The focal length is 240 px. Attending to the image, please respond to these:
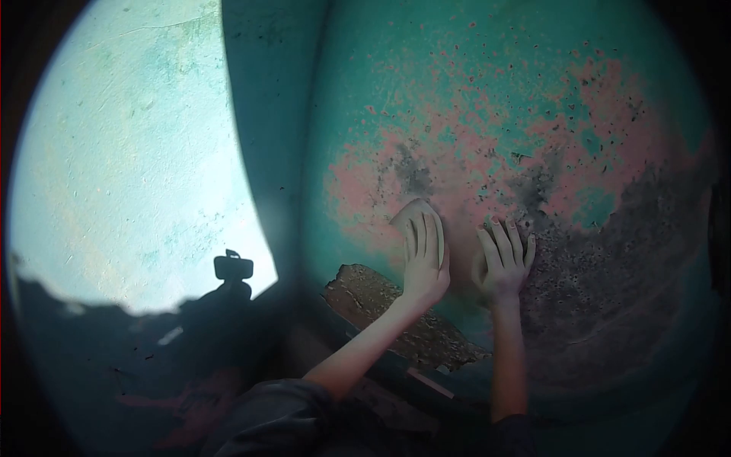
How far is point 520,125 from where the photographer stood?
0.728 ft

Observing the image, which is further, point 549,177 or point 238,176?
point 238,176

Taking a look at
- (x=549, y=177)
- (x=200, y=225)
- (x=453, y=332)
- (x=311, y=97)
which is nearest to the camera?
(x=549, y=177)

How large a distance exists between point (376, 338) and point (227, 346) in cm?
56.4

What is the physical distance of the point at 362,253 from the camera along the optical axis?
0.588 meters

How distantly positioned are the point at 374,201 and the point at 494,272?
10.33 inches

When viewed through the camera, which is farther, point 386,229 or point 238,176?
point 386,229

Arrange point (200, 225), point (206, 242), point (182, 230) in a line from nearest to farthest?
point (182, 230), point (200, 225), point (206, 242)

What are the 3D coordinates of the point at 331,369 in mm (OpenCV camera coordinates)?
(-56, 194, 300)

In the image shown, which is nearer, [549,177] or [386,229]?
[549,177]

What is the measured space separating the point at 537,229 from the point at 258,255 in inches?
23.89

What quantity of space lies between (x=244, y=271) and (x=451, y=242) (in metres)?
0.477

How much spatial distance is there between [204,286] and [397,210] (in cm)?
41.0

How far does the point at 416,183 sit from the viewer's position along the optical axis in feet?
1.242

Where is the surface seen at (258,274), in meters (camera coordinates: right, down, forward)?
(-0.310, 0.107, 0.596)

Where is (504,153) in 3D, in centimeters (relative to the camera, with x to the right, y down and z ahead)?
(17.9, -10.9, 25.9)

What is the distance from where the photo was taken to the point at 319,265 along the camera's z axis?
789 mm

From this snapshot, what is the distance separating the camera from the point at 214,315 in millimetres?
459

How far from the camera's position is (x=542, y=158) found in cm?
22.8

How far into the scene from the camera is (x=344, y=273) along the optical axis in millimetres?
730

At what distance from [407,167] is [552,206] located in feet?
0.777

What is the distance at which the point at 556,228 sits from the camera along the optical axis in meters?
0.265

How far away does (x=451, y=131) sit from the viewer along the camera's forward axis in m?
0.285
